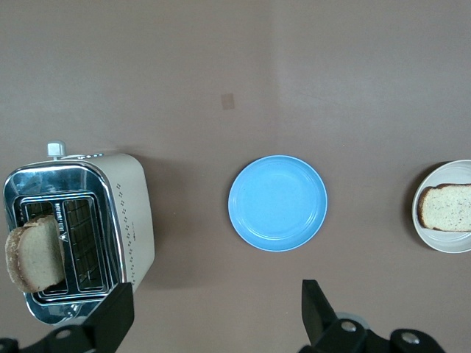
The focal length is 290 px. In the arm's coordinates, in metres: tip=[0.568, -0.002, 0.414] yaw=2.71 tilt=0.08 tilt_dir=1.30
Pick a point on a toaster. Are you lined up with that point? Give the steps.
Toaster: at (96, 194)
Going straight down, the gripper lands at: (230, 175)
Error right in the image ≈ -0.184 m
Error up in the image ≈ 0.005 m (as if seen from straight overhead; perspective puts the point's pixel below the landing spot)
Image right, in the arm's axes = (cos(yaw), sin(yaw)) = (cos(2.71), sin(2.71)) = (-0.908, 0.418)
Image up, in the arm's axes = (-sin(yaw), cos(yaw)) = (-0.418, -0.908)
Move = error right * image right + error up * image up = -0.184 * (-0.908, 0.418) + 0.005 * (-0.418, -0.908) = (0.165, -0.081) m
Goal = tip + move = (0.568, -0.002) + (0.165, -0.081) = (0.733, -0.083) m
Distance to move = sqrt(0.165^2 + (-0.081)^2) = 0.184 m
Lined up (within 0.02 m)? 0.184 >= 0.02, so no
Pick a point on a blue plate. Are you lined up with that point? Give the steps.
Blue plate: at (278, 194)
Going straight down, the gripper lands at: (230, 175)
Error right in the image ≈ 0.098 m
Error up in the image ≈ -0.041 m
Image right, in the arm's axes = (cos(yaw), sin(yaw)) = (cos(2.71), sin(2.71)) = (-0.908, 0.418)
Image up, in the arm's axes = (-sin(yaw), cos(yaw)) = (-0.418, -0.908)
Move = error right * image right + error up * image up = 0.098 * (-0.908, 0.418) + (-0.041) * (-0.418, -0.908) = (-0.072, 0.078) m
Goal = tip + move = (0.568, -0.002) + (-0.072, 0.078) = (0.496, 0.076) m
Distance to move = sqrt((-0.072)^2 + 0.078^2) = 0.106 m
Lined up (within 0.02 m)? 0.106 >= 0.02, so no
